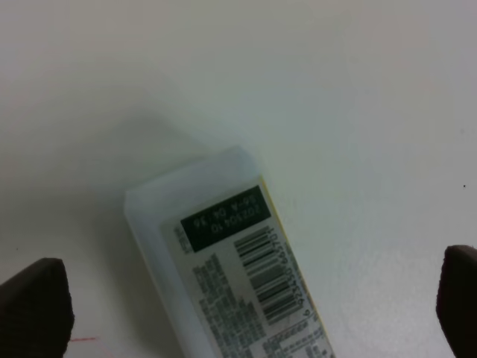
How far is the box @ <230, 283> from the end of the gripper fingers? Measure in inches. Digits only. 0.3
